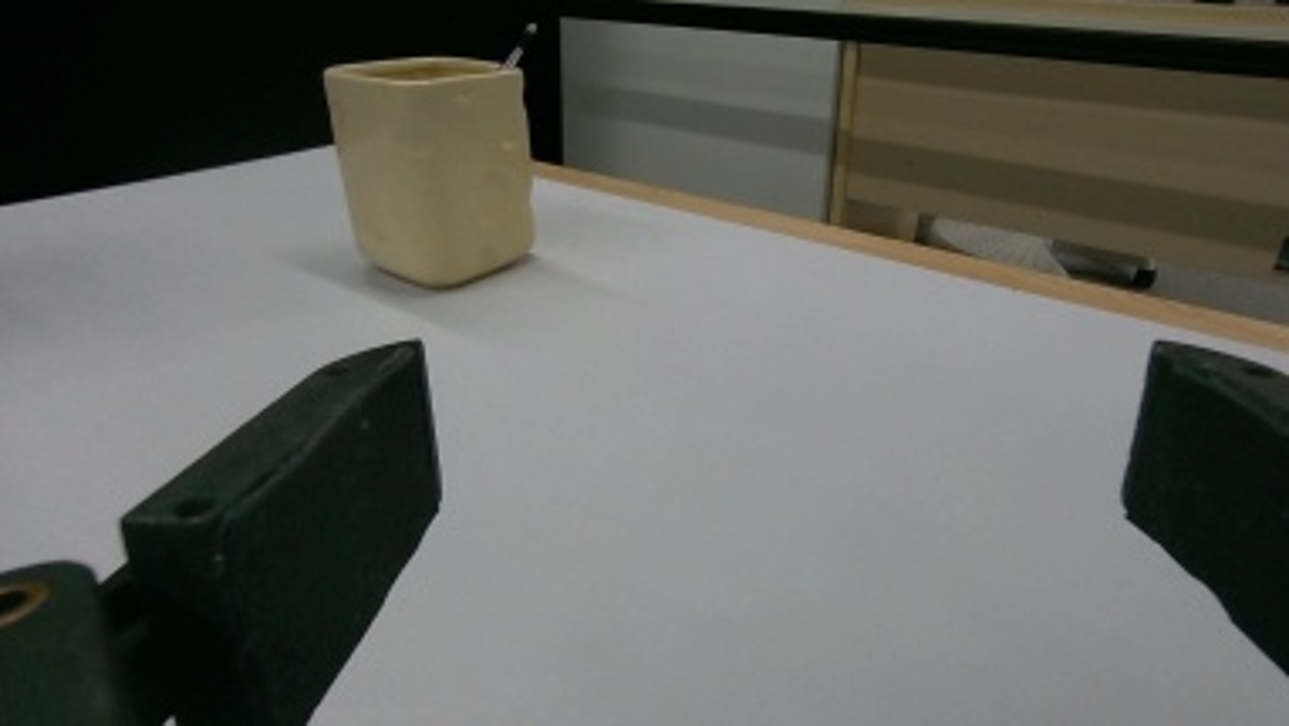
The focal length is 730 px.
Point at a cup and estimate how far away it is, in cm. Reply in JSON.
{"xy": [436, 170], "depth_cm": 36.3}
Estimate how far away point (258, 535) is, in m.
0.06
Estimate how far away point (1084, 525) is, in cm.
24.3
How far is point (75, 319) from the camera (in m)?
0.35
